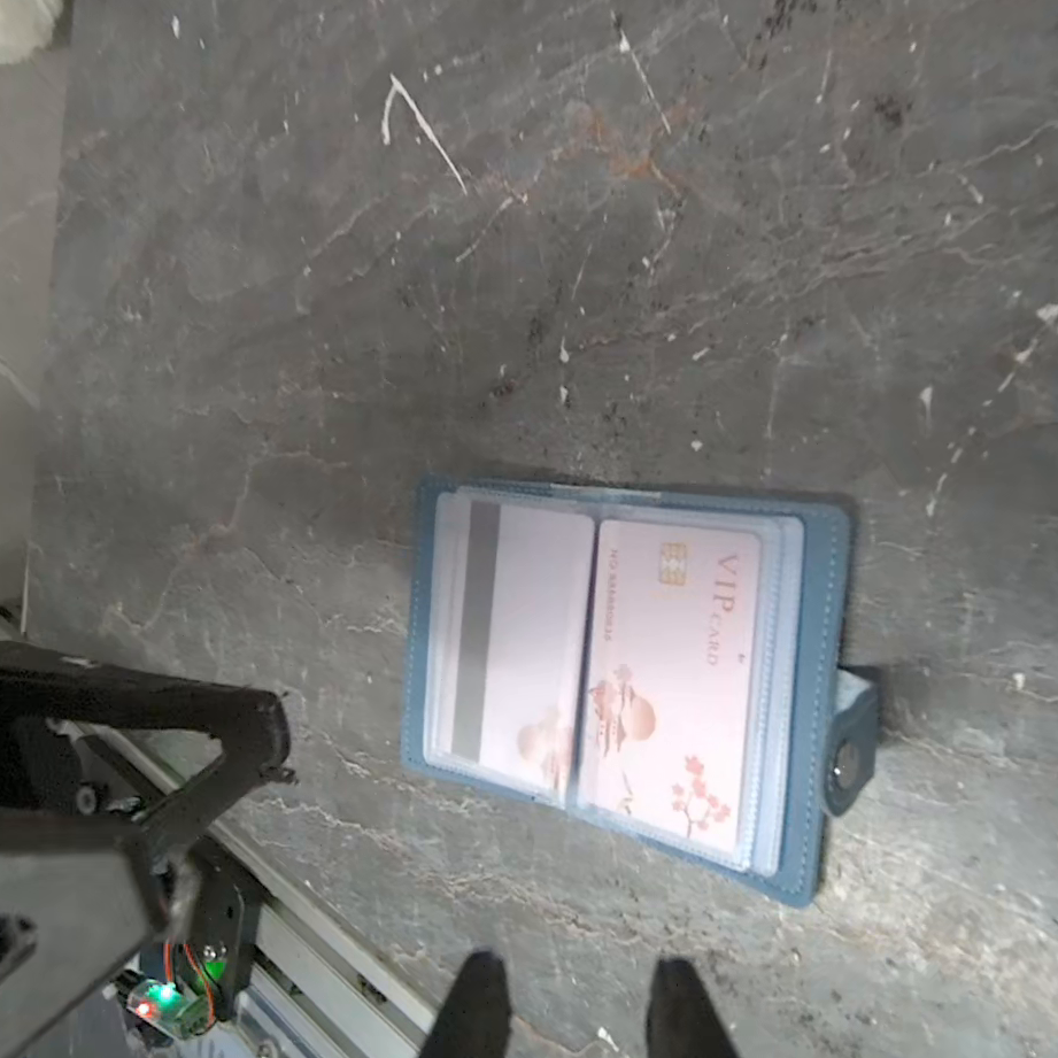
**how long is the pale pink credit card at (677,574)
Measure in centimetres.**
9

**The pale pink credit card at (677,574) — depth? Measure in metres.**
0.23

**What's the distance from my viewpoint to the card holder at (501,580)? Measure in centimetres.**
27

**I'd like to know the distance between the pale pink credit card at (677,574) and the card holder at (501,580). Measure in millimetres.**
68

